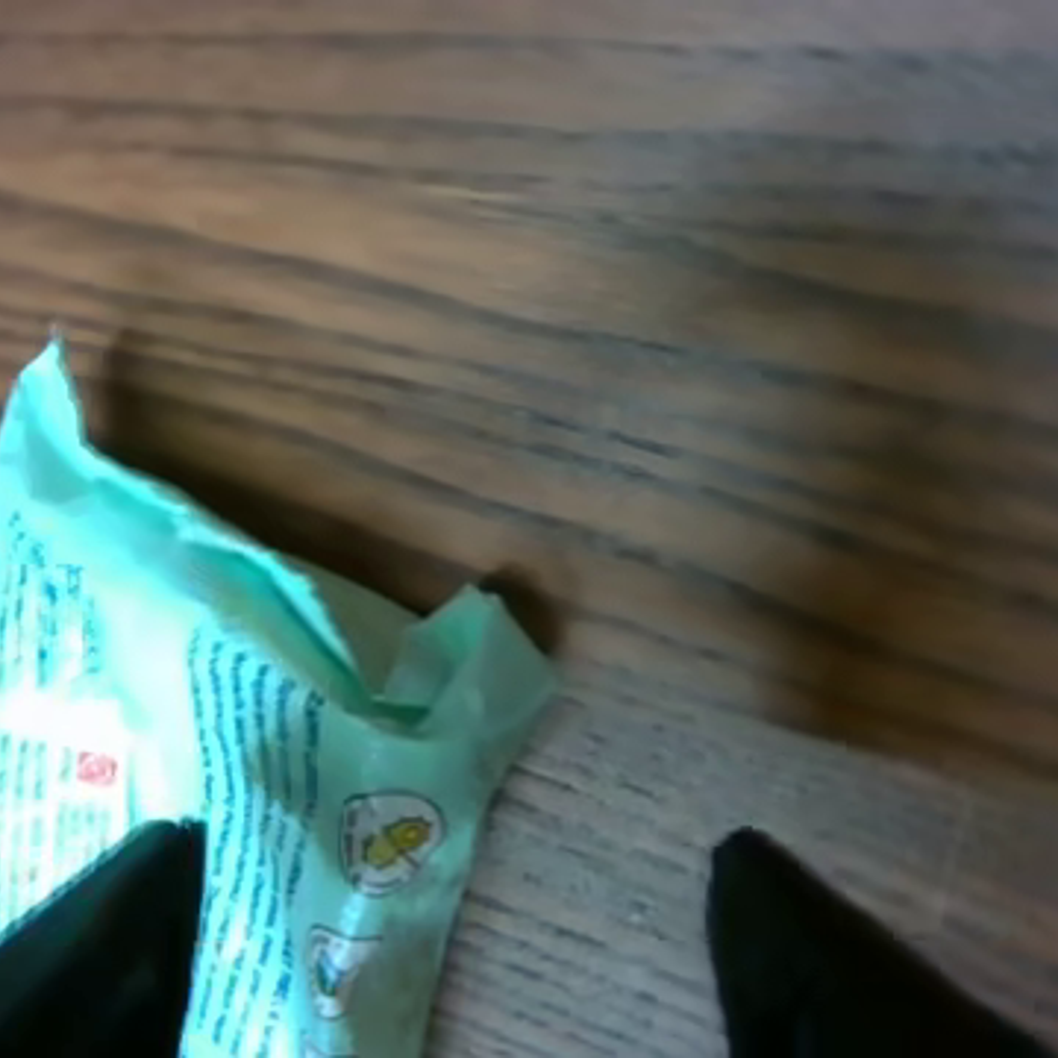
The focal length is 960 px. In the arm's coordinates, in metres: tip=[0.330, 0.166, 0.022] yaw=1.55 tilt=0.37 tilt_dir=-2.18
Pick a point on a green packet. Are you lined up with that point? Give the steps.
Green packet: pixel (236, 765)
Where the gripper would land: (481, 837)
Gap right in the image ~ -0.024 m
Gap up in the image ~ 0.008 m
Image right, in the arm's axes = (cos(yaw), sin(yaw)) = (cos(1.55), sin(1.55)) = (0.021, 1.000)
Image up, in the arm's axes = (-sin(yaw), cos(yaw)) = (-1.000, 0.021)
Move = gap right * image right + gap up * image up = -0.024 * (0.021, 1.000) + 0.008 * (-1.000, 0.021) = (-0.009, -0.024) m
New position = tip + move = (0.330, 0.166) + (-0.009, -0.024) = (0.321, 0.142) m
Length of the move = sqrt((-0.009)**2 + (-0.024)**2) = 0.026 m
Lined up (within 0.02 m)? 0.026 >= 0.02, so no
